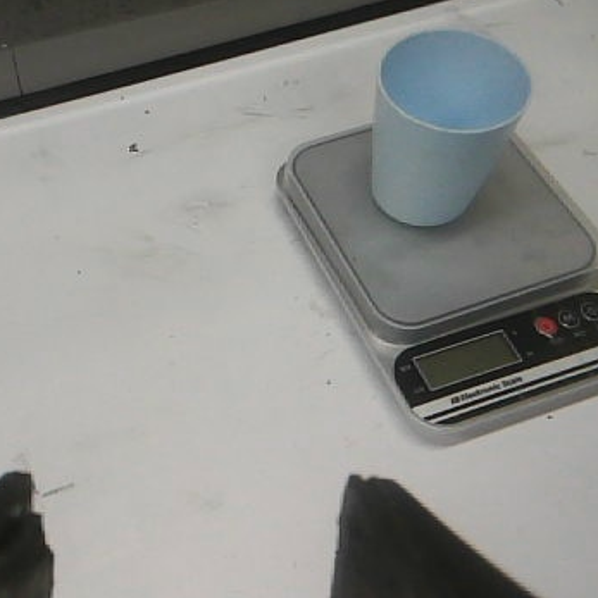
Is the pale blue cup broader than 0.1 meters?
1) No 2) Yes
1

Which way, right or left, should the scale near (493, 319) be shifted to be centred horizontally in the image?
1) right 2) left
2

Which way, up or down in the image, would the pale blue cup have to slide to end up at the scale near (493, 319)?
1) down 2) up
1

With the wrist camera held in place, toward which side should the pale blue cup be moved to centre it horizontally in the image?
1) right 2) left
2

